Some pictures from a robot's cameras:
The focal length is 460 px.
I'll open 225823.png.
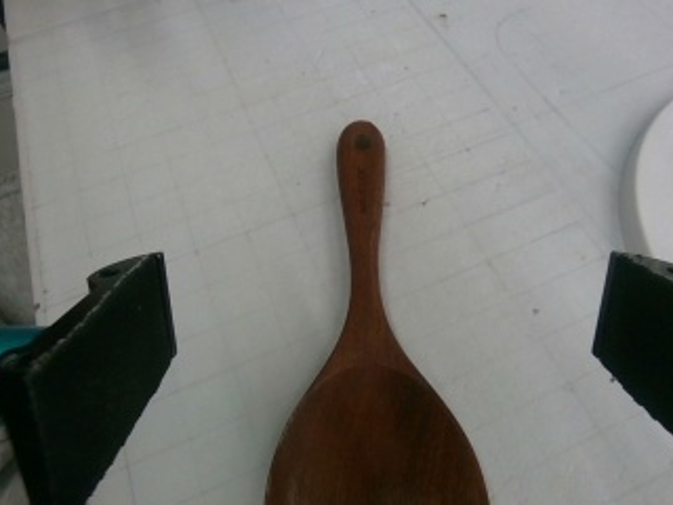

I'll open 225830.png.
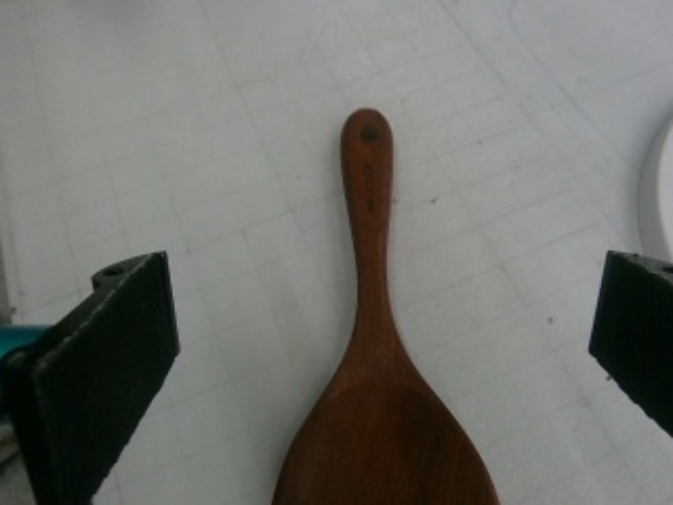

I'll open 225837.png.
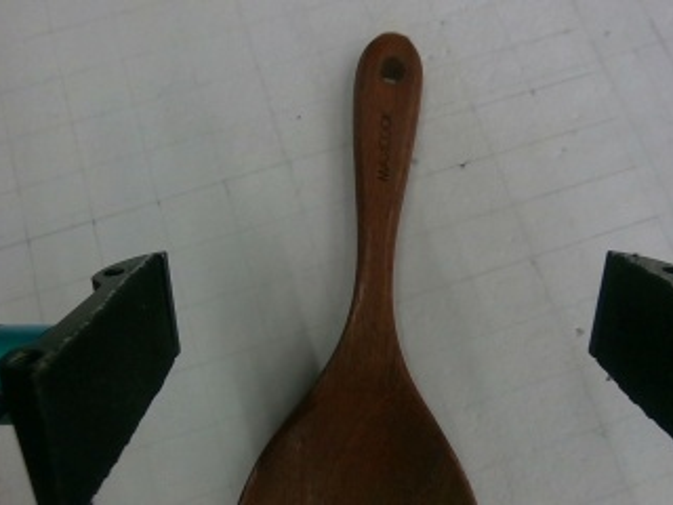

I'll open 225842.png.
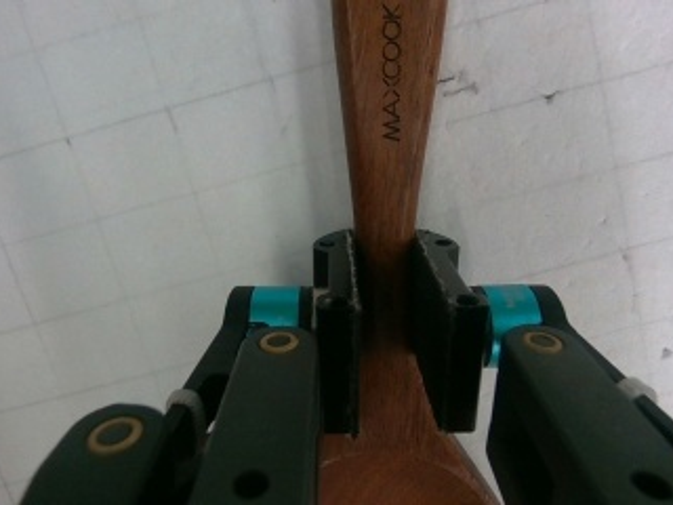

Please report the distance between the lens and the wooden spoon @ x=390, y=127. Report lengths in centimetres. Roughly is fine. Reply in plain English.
Seen from the camera, the wooden spoon @ x=390, y=127 lies at a depth of 8cm.
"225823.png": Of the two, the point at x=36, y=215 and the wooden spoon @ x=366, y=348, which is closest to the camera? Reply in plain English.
Of the point at x=36, y=215 and the wooden spoon @ x=366, y=348, the one in front from the camera's view is the wooden spoon @ x=366, y=348.
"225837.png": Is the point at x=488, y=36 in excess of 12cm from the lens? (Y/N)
Y.
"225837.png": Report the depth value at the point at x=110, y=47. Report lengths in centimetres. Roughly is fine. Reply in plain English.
Seen from the camera, the point at x=110, y=47 lies at a depth of 17cm.
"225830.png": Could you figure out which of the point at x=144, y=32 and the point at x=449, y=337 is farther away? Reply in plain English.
Seen from the camera, of the point at x=144, y=32 and the point at x=449, y=337 the further one is the point at x=144, y=32.
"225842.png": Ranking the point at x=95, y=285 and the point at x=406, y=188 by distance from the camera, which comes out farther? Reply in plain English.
Between the point at x=406, y=188 and the point at x=95, y=285, the one that lies farther from the camera is the point at x=95, y=285.
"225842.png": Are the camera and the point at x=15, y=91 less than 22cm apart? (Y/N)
Y.
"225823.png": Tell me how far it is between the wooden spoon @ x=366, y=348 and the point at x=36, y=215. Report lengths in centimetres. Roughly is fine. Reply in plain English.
The segment joining the wooden spoon @ x=366, y=348 and the point at x=36, y=215 has a length of 18cm.
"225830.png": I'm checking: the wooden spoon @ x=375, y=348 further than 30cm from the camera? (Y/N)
N.
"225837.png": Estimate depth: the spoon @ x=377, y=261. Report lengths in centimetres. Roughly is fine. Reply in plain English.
The scene depth at the spoon @ x=377, y=261 is 15cm.
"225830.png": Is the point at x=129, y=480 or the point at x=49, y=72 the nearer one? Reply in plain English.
Between the point at x=129, y=480 and the point at x=49, y=72, the one that comes first in depth is the point at x=129, y=480.
